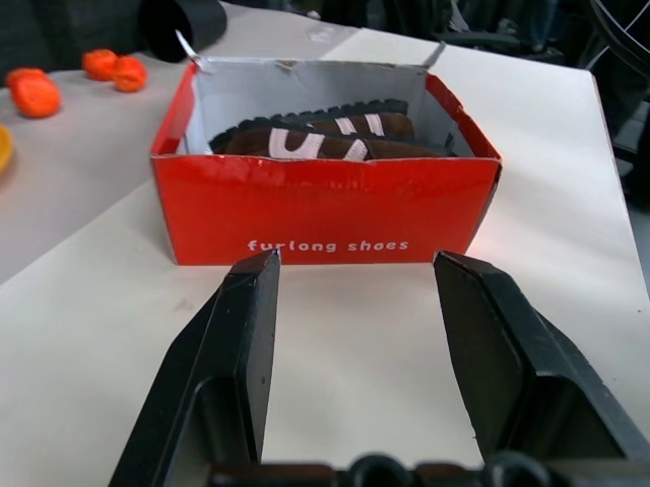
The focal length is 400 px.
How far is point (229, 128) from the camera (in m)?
0.317
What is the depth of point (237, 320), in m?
0.067
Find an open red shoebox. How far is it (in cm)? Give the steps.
Location: (323, 213)
Edges: (151, 155), (499, 155)
Size in pixels = 499 - 151 = 348 px
True size: about 19.2 cm
Distance from the camera = focal length * true size / size in pixels = 400 * 19.2 / 348 = 22.1 cm
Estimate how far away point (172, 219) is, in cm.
22.9
